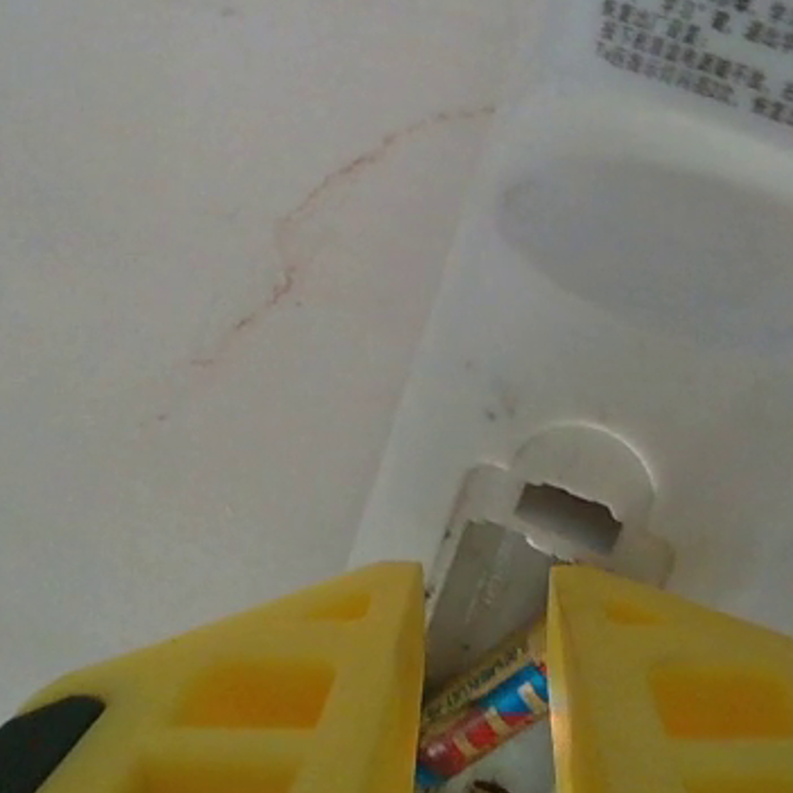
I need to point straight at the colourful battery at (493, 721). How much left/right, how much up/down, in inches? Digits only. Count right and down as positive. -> +0.0, +0.8
